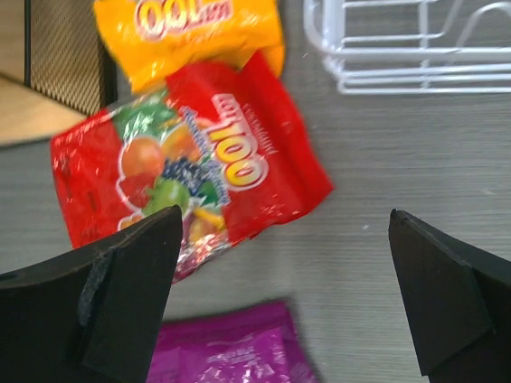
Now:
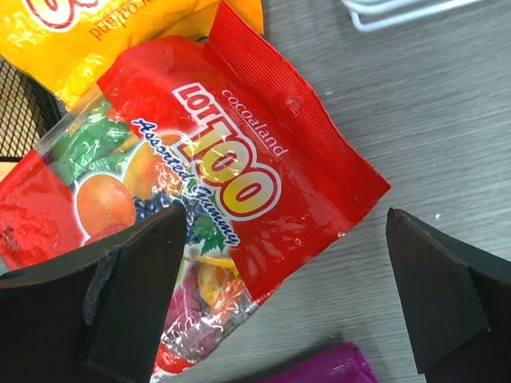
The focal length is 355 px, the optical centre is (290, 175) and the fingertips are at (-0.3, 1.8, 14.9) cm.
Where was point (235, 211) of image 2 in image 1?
[232, 182]
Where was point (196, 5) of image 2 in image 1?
[241, 47]
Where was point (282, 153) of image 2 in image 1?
[273, 152]
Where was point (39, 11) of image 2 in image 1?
[142, 25]
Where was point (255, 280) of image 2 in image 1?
[233, 229]
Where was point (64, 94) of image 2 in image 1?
[134, 79]
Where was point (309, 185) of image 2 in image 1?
[284, 178]
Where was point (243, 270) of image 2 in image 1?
[227, 221]
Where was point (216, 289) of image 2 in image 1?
[201, 236]
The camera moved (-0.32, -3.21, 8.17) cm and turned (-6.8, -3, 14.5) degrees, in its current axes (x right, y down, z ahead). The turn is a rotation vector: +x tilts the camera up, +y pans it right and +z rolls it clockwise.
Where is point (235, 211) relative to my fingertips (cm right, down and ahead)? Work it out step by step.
Same point in image 1: (232, 182)
Lens distortion: small
Without the rotation = (232, 182) rotated by (6.8, 3, -14.5) degrees = (249, 152)
Disparity in y = 152 - 211 = -59 px
Pixels from centre = 152 - 175 = -23 px
Depth = (focal length × move down - pixels from centre × move ahead) / disparity = (355 × (-3.21) - (-23) × 8.17) / (-59) = (-1139.55 - (-187.91)) / (-59) = -951.64 / (-59) = 16.1 cm
Right of the camera = (x - centre x) × depth / focal length = (235 - 290) × 16.1 / 355 = -2.5 cm
Down from the camera = (y - centre y) × depth / focal length = (211 - 175) × 16.1 / 355 = 1.6 cm
From the fingertips = (right, down, depth) - fingertips = (-2.5, 1.6, 16.1) - (-0.3, 1.8, 14.9) = (-2.2, -0.2, 1.2) cm
Between the fingers? maybe
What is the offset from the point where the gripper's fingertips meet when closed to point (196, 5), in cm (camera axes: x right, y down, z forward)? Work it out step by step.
Same point in image 1: (241, 47)
Lens distortion: small
Without the rotation = (241, 47) rotated by (6.8, 3, -14.5) degrees = (221, 14)
Disparity in x = 221 - 196 = 25 px
Pixels from centre = 221 - 290 = -69 px
Depth = (focal length × move right - pixels from centre × move ahead) / disparity = (355 × (-0.32) - (-69) × 8.17) / 25 = (-113.6 - (-563.73)) / 25 = 450.13 / 25 = 18.0 cm
Right of the camera = (x - centre x) × depth / focal length = (196 - 290) × 18.0 / 355 = -4.8 cm
Down from the camera = (y - centre y) × depth / focal length = (5 - 175) × 18.0 / 355 = -8.6 cm
From the fingertips = (right, down, depth) - fingertips = (-4.8, -8.6, 18.0) - (-0.3, 1.8, 14.9) = (-4.5, -10.4, 3.1) cm
Between the fingers? no
